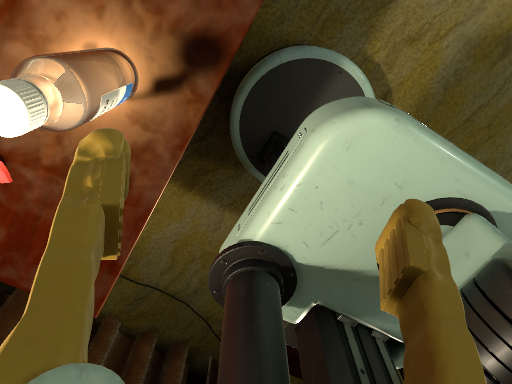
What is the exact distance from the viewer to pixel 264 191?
0.34 meters

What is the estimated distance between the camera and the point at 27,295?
131.8cm

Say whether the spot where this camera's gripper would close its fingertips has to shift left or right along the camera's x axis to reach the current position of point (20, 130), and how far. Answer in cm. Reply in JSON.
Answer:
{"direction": "left", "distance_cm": 15.0}

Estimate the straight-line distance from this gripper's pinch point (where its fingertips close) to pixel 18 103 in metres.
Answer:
0.17

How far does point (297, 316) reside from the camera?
14.66 inches

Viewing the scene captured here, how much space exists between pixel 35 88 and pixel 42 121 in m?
0.02

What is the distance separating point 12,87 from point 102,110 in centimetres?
9.6

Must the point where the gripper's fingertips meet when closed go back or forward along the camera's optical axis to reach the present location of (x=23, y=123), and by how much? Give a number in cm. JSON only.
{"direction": "forward", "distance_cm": 7.8}

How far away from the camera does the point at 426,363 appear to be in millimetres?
82

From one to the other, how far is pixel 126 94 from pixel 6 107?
152 millimetres

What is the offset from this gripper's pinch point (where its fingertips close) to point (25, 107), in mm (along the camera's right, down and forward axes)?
(-143, -53, 74)

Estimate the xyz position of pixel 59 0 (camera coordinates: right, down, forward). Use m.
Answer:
(-0.201, -0.196, 0.352)

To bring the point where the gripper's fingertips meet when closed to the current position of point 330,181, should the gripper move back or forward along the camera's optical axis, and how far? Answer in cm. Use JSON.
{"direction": "forward", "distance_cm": 17.0}

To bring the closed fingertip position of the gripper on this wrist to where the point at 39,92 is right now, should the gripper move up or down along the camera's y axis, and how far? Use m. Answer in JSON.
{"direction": "up", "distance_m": 0.067}

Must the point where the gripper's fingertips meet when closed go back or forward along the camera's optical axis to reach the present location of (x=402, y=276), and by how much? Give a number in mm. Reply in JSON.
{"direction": "back", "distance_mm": 30}

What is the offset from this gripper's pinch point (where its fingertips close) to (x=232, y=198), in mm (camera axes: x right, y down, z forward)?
(-91, 23, 1156)

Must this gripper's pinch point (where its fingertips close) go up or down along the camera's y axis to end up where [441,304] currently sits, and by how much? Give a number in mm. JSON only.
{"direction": "down", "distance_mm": 29}

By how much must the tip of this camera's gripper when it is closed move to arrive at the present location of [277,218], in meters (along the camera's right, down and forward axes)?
(0.017, 0.023, 0.185)

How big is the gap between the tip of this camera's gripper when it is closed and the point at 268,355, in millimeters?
152

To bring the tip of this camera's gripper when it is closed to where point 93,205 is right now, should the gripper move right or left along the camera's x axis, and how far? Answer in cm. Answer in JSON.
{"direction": "left", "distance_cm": 4.5}
